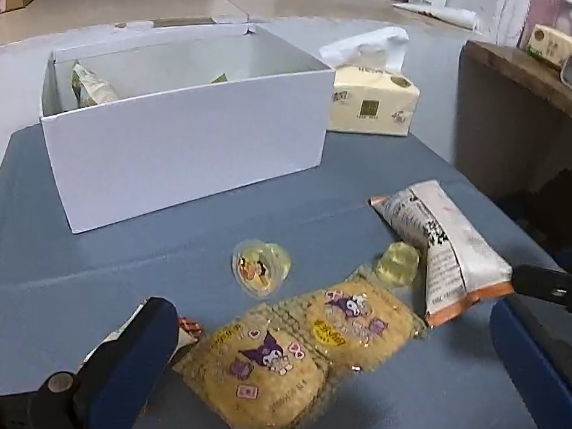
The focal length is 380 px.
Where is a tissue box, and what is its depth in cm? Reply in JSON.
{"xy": [373, 100], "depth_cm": 49.6}
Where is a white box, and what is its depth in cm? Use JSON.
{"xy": [181, 137], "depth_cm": 31.0}
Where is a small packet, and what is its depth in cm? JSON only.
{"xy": [355, 321], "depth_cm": 25.9}
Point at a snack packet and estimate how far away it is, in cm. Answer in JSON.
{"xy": [465, 273], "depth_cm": 27.2}
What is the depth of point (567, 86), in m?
0.596
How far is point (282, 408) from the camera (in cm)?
19.8
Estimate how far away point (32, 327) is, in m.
0.206
